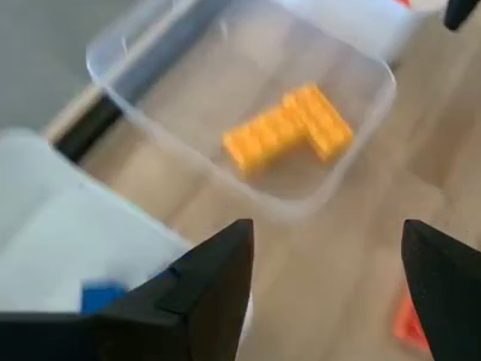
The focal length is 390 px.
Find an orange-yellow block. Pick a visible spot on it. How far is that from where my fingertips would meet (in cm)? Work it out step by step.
Where the fingertips would meet: pixel (334, 240), depth ≈ 11.0 cm
Orange-yellow block: pixel (328, 130), depth ≈ 32.4 cm
Ahead = object depth - fingertip depth = 32.4 - 11.0 = 21.4 cm
Right of the fingertips ≈ 1.5 cm
Down from the fingertips ≈ -5.4 cm
Distance = sqrt(ahead^2 + right^2 + down^2) = sqrt(21.4^2 + 1.5^2 + (-5.4)^2) = 22.1 cm
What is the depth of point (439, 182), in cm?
34.5
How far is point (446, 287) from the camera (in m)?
0.081
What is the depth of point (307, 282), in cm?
30.3
